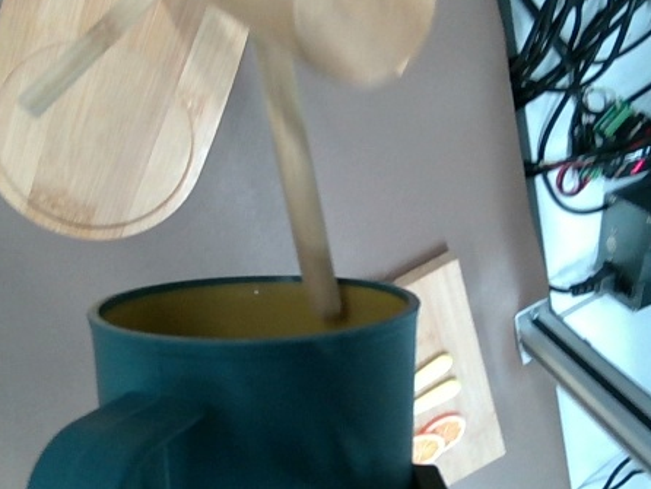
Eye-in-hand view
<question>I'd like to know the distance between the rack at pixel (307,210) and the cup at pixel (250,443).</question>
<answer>33.7 cm</answer>
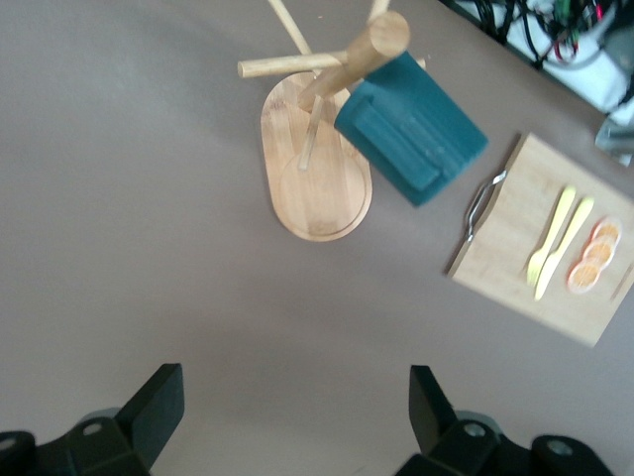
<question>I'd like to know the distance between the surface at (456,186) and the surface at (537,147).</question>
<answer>13.3 cm</answer>
